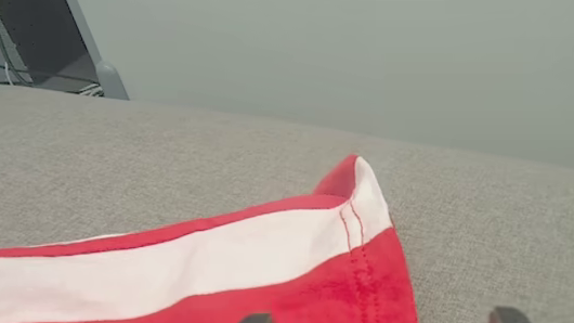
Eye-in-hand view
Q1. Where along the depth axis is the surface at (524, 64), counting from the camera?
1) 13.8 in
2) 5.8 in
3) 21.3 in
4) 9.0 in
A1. 3

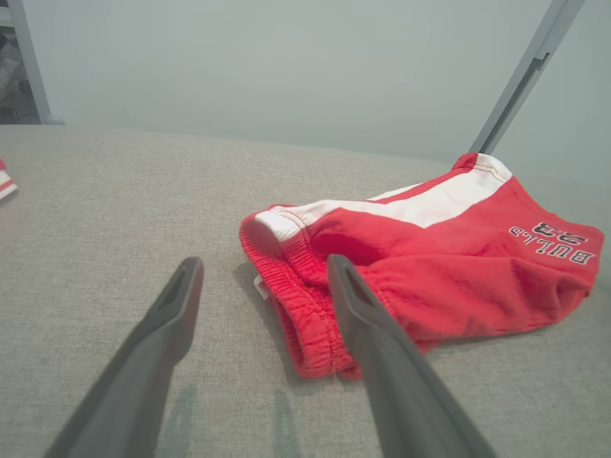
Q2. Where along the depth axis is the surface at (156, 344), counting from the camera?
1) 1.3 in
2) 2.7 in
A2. 2

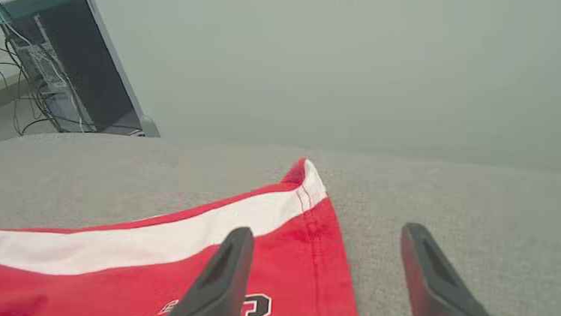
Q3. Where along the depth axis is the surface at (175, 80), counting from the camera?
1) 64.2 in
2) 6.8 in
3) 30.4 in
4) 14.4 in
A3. 3

